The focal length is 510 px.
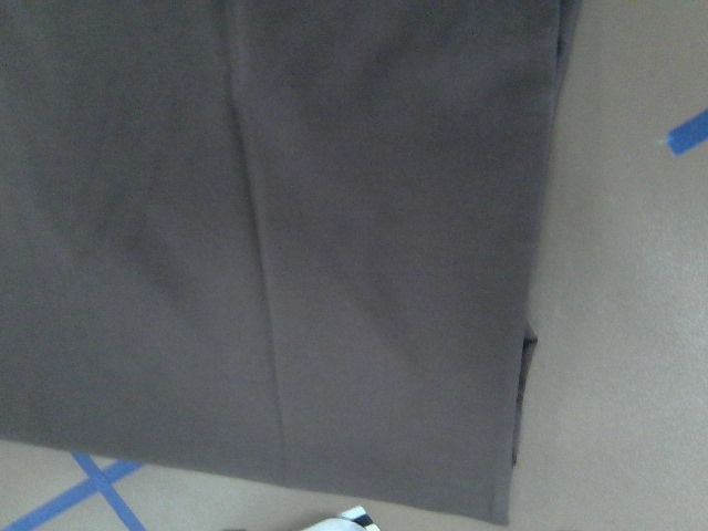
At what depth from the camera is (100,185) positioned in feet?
0.814

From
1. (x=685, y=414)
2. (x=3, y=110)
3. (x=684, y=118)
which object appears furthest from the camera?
(x=3, y=110)

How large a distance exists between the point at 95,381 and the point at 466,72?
0.243 metres

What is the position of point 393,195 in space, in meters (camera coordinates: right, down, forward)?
(0.017, -0.030, 0.226)

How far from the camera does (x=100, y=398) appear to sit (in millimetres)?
279

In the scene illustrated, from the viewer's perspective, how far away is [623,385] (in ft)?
0.746

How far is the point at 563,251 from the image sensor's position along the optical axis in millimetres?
219

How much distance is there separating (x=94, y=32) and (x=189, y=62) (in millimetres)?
47

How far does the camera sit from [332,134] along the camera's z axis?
224mm

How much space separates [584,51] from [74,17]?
0.220 metres

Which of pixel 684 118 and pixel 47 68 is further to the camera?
pixel 47 68

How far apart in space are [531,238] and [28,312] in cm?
25.9

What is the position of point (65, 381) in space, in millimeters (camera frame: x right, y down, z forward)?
(-159, 64, 280)

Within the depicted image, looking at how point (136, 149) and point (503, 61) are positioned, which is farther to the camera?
point (136, 149)

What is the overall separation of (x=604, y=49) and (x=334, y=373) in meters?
0.182

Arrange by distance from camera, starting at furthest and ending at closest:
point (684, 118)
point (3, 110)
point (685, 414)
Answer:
point (3, 110) > point (685, 414) > point (684, 118)

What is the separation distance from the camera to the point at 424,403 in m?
0.246

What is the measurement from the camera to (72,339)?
0.894 feet

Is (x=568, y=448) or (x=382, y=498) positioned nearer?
(x=568, y=448)

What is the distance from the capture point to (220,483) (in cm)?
27.7

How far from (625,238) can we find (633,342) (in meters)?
0.046

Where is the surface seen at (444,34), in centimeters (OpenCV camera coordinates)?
(3.6, -9.3, 20.7)

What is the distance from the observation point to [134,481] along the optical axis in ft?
0.945
